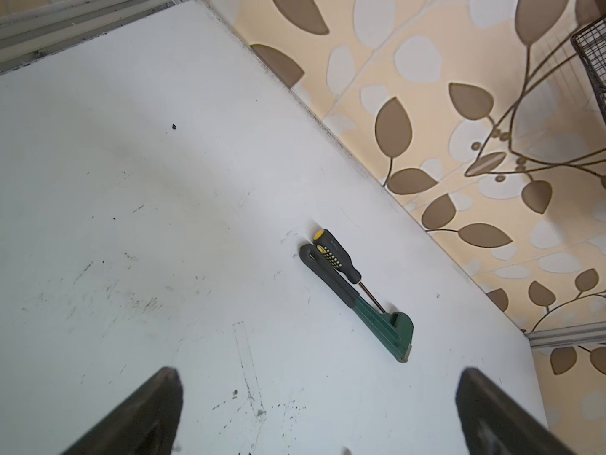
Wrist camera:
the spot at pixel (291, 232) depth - 38 centimetres.
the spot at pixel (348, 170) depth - 53 centimetres.
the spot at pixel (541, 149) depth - 47 centimetres.
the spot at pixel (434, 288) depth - 56 centimetres.
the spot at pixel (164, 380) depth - 9 centimetres.
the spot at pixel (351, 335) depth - 38 centimetres.
